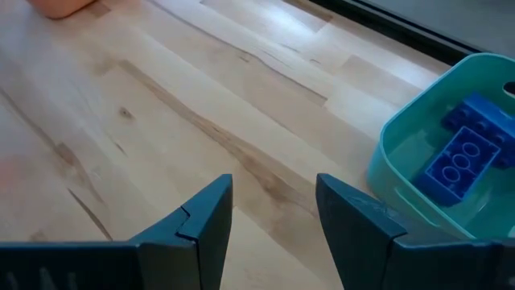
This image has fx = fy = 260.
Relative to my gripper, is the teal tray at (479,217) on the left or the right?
Going by the photo, right.
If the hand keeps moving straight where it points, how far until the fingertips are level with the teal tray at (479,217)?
Still 8 cm.
